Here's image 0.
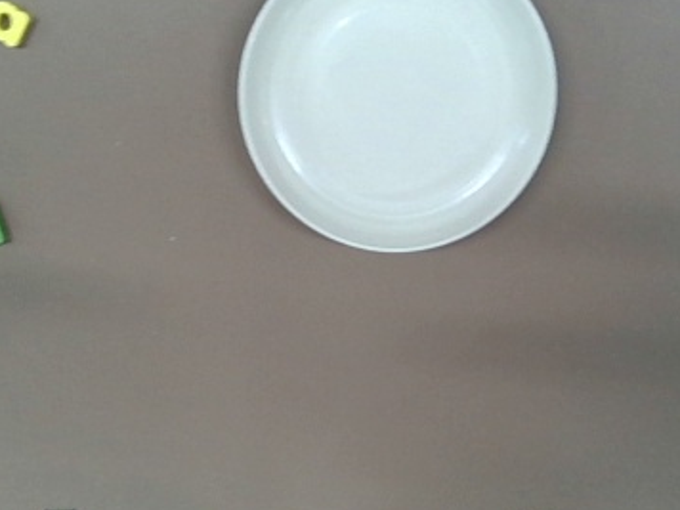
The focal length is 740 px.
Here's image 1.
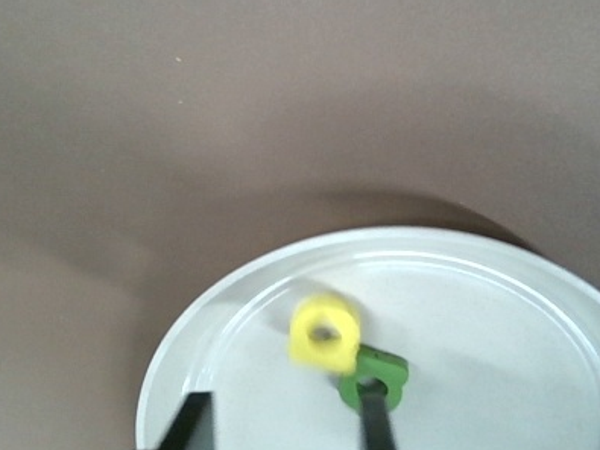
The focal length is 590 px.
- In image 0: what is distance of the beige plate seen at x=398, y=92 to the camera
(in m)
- Somewhere near 0.48 metres.
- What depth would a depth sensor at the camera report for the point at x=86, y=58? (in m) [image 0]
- 0.49 metres or so.
